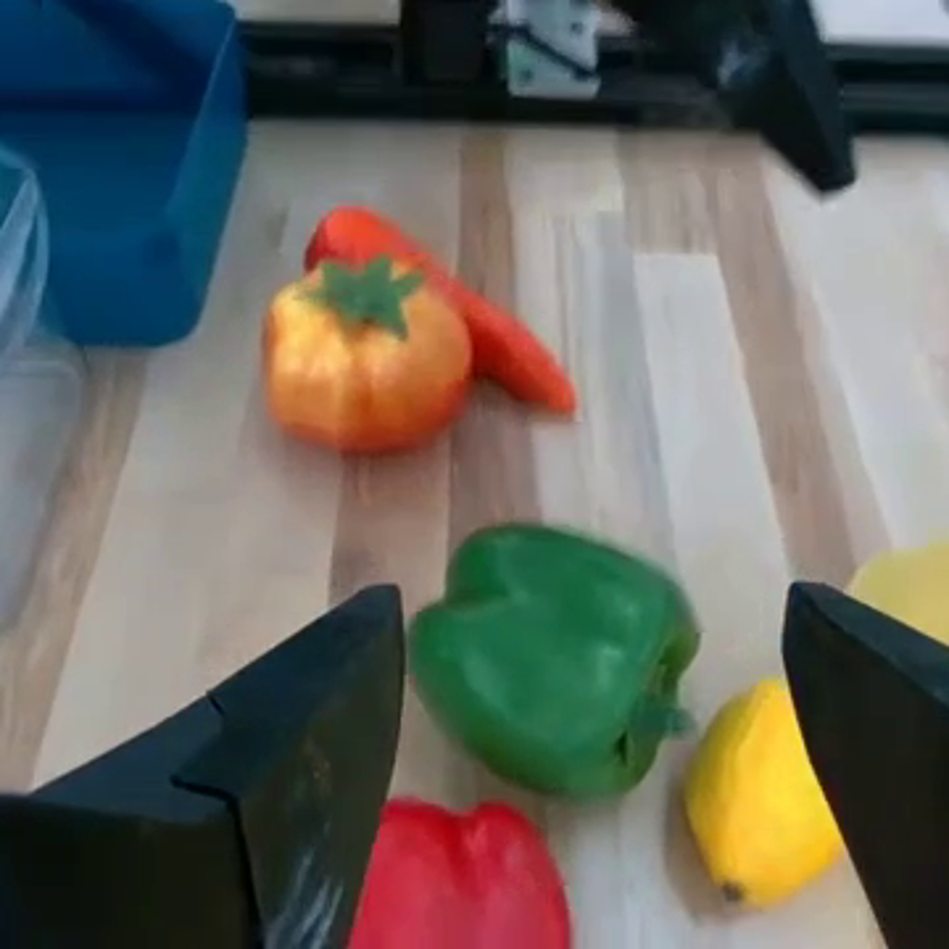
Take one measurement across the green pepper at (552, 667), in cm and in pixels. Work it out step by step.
Actual span ≈ 7.1 cm
Edges: (508, 780), (602, 545)
Span in the image = √((602 − 508)² + (780 − 545)²) = 253 px
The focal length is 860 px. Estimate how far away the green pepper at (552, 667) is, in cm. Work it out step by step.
Distance = focal length × actual span / span in the image = 860 × 7.1 / 253 = 24.1 cm
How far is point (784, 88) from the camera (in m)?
0.19
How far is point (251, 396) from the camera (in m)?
0.37
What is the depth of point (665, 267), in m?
0.43
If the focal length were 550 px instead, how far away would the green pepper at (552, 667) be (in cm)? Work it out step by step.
Distance = focal length × actual span / span in the image = 550 × 7.1 / 253 = 15.4 cm
